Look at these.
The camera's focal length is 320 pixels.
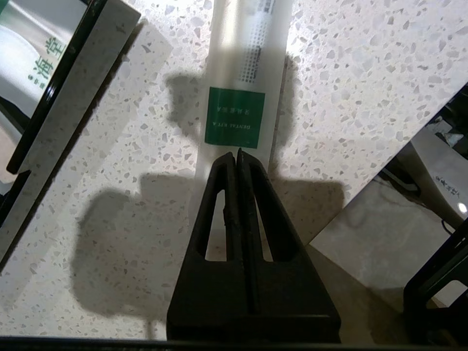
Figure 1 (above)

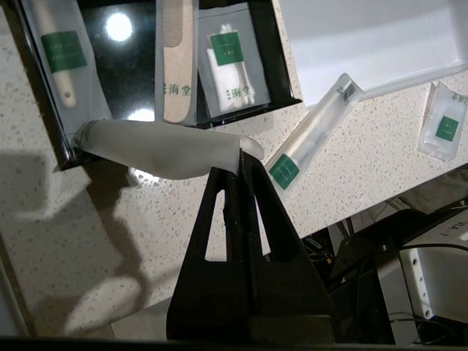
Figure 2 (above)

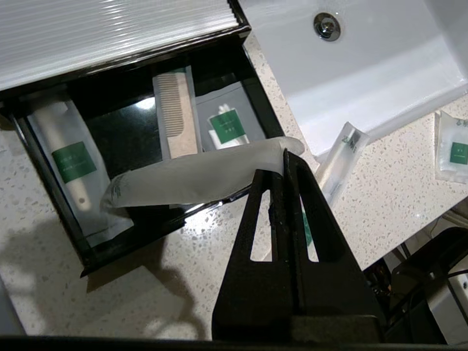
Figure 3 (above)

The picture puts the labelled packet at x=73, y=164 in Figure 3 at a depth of 11.0 inches.
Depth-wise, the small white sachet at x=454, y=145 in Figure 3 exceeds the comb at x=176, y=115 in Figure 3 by 4.1 inches.
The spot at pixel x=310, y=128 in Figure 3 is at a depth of 20.1 inches.
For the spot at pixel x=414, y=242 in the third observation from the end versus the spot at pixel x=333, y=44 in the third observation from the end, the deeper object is the spot at pixel x=414, y=242 in the third observation from the end.
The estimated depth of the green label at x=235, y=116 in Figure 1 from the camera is 6.2 inches.
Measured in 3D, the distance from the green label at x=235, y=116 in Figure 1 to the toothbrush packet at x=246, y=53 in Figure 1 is 1.2 inches.
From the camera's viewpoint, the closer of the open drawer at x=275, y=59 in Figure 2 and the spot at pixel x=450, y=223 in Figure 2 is the open drawer at x=275, y=59 in Figure 2.
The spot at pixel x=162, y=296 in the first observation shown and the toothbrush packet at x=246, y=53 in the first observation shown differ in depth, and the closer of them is the toothbrush packet at x=246, y=53 in the first observation shown.
